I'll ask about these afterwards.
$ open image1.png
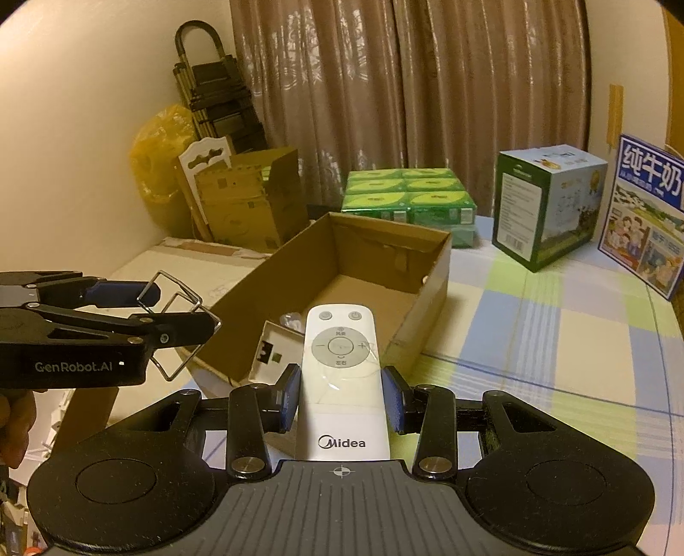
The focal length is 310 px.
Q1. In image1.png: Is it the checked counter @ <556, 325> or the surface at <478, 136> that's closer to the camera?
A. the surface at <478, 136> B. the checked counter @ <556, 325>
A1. B. the checked counter @ <556, 325>

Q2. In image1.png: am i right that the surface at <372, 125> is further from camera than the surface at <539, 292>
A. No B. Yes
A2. B. Yes

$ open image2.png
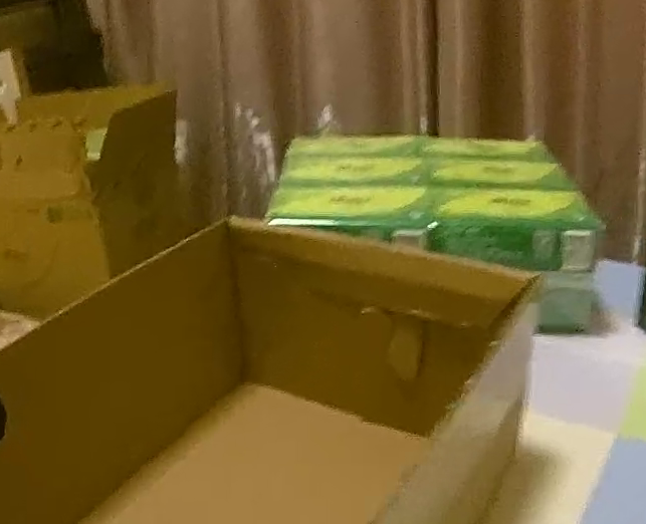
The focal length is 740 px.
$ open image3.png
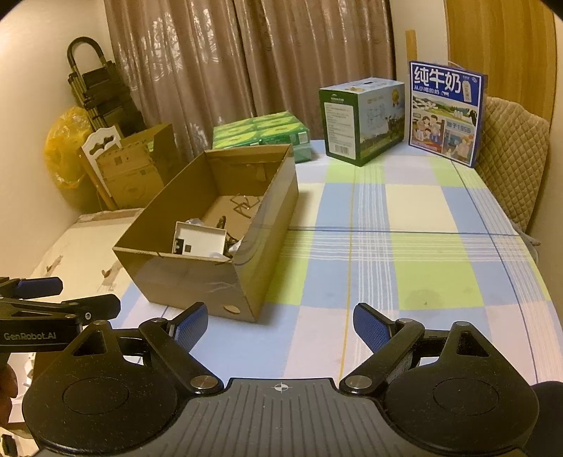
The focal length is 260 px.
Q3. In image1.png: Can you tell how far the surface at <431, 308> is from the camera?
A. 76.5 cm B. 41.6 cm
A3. B. 41.6 cm

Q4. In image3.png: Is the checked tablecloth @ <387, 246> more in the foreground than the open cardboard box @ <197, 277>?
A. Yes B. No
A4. B. No

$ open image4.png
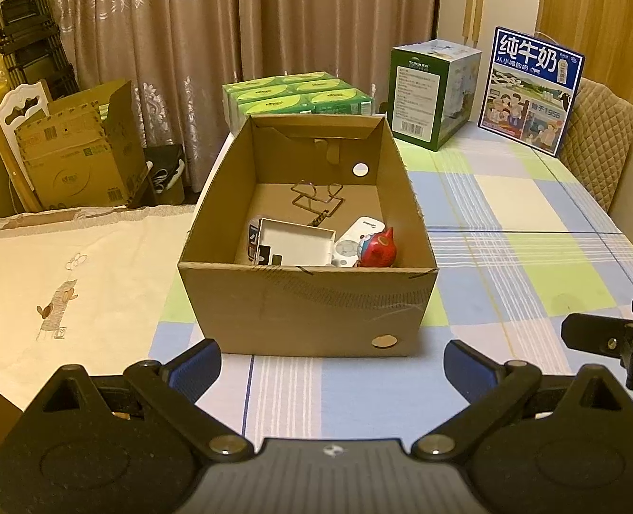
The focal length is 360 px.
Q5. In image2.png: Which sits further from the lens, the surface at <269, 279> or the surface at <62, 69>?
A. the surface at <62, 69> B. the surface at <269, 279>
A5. A. the surface at <62, 69>

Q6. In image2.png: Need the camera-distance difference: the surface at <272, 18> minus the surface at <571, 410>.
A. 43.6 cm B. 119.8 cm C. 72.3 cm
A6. B. 119.8 cm

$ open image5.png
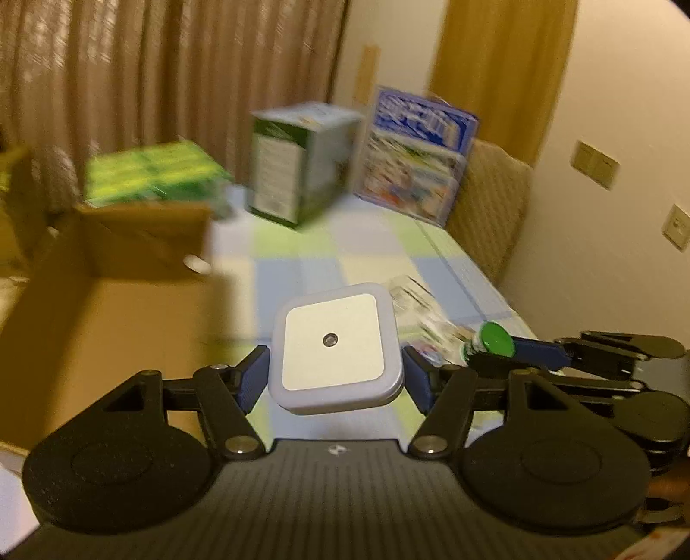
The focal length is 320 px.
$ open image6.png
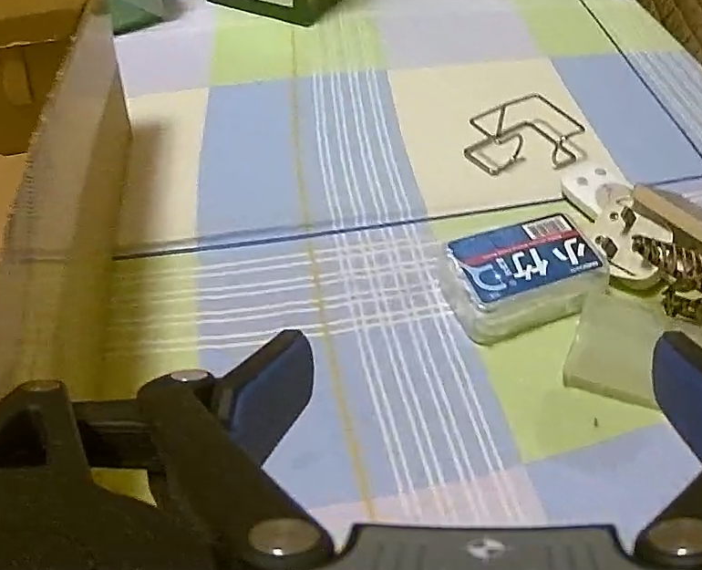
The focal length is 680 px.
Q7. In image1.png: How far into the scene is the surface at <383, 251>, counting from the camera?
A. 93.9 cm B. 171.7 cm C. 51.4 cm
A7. C. 51.4 cm

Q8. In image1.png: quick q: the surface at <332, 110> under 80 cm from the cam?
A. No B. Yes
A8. A. No

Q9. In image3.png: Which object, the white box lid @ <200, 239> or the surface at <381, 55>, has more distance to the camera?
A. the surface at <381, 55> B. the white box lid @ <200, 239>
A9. A. the surface at <381, 55>

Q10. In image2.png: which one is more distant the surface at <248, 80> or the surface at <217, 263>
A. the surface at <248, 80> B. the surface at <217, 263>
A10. A. the surface at <248, 80>

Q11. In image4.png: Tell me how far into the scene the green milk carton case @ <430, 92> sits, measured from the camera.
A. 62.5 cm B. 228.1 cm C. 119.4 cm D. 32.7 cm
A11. A. 62.5 cm

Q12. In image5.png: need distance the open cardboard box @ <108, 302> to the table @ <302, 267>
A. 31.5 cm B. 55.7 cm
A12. A. 31.5 cm

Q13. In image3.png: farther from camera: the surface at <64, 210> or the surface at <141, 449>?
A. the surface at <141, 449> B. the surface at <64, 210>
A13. B. the surface at <64, 210>

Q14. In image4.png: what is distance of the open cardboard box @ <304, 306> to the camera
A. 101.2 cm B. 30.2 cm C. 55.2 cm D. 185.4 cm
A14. B. 30.2 cm

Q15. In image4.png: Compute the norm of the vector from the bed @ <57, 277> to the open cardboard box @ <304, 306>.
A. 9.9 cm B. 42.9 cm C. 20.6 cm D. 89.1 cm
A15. D. 89.1 cm

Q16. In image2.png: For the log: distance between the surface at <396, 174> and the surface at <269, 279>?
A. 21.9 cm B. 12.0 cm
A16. A. 21.9 cm

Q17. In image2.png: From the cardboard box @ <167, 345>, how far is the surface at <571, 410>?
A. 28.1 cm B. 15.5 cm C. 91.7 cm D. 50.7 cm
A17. A. 28.1 cm

